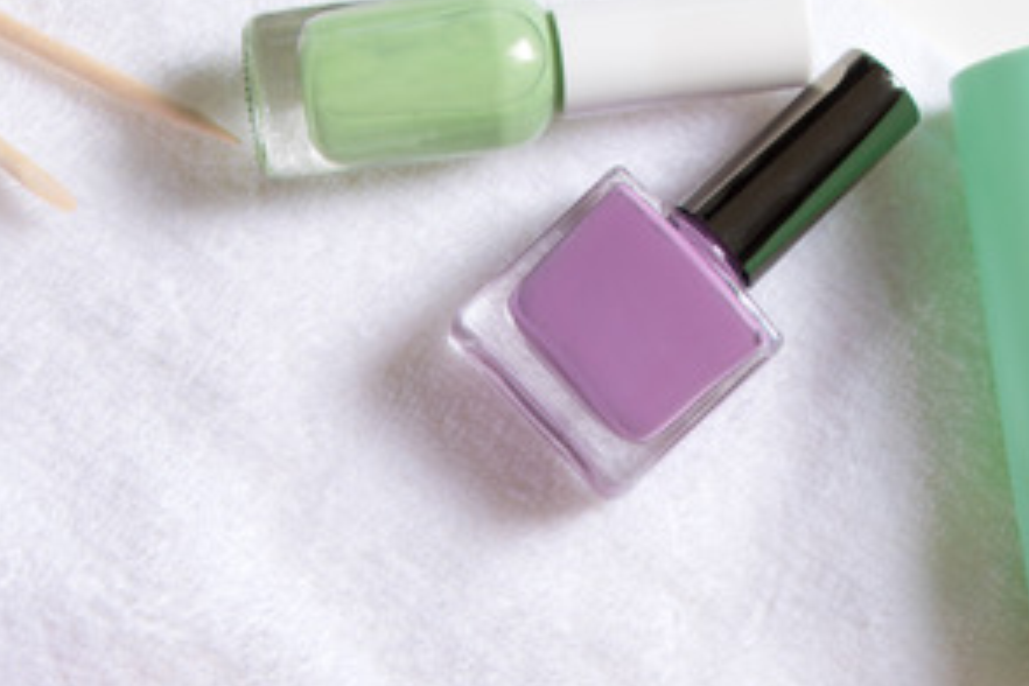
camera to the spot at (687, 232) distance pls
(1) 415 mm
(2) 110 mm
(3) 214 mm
1
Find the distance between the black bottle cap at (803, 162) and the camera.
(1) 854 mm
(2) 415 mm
2
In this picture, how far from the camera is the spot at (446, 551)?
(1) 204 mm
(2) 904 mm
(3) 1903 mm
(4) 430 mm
4
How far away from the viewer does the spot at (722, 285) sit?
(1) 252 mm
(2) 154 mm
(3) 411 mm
3
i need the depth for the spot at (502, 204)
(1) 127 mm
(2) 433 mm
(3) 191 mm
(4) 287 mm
2
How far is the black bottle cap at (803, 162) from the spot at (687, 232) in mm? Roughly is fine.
20 mm
